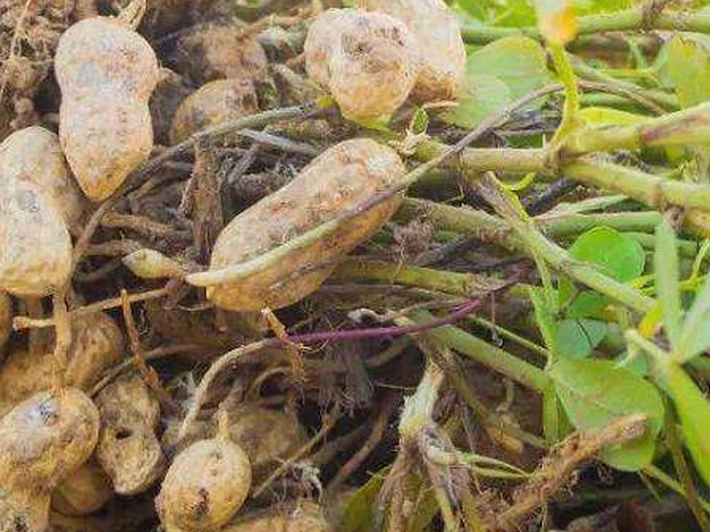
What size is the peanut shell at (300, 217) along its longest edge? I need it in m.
About 0.037 metres.

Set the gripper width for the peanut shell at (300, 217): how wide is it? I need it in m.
Just about 0.015 metres.

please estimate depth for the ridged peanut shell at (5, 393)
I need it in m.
0.282 metres from the camera.

